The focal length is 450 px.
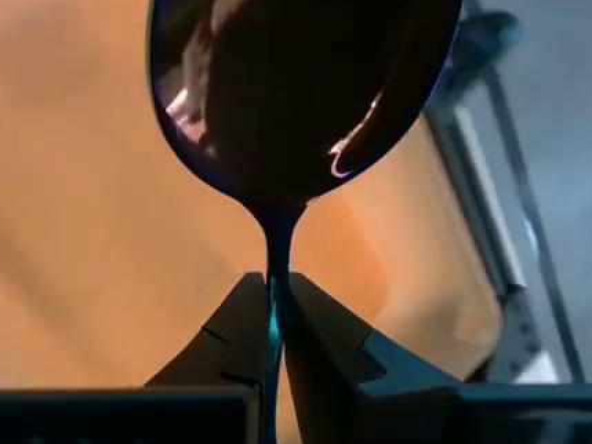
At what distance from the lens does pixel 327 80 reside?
94 millimetres

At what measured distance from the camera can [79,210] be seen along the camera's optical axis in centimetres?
19.4

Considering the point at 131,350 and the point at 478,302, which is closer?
the point at 131,350

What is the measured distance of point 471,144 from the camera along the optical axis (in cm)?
28.9

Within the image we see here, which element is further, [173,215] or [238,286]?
[173,215]

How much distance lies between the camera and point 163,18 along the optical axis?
8.4cm

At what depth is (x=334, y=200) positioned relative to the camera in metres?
0.265

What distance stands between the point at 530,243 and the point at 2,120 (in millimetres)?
373

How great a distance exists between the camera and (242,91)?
92mm

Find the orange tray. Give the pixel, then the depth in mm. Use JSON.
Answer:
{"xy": [8, 251], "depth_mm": 181}

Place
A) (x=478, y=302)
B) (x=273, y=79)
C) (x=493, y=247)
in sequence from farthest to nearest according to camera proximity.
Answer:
(x=493, y=247) > (x=478, y=302) > (x=273, y=79)

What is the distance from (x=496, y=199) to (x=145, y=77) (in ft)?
0.768

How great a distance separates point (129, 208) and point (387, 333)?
183mm

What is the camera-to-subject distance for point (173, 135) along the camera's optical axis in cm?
9.2

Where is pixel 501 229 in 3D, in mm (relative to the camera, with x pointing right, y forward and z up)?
(135, 318, -5)

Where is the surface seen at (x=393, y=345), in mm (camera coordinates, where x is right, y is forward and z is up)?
(15, 73, -19)

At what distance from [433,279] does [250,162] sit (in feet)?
0.773

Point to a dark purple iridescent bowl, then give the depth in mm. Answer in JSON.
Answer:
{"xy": [305, 72], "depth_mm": 93}

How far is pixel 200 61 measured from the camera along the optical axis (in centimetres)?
8.8
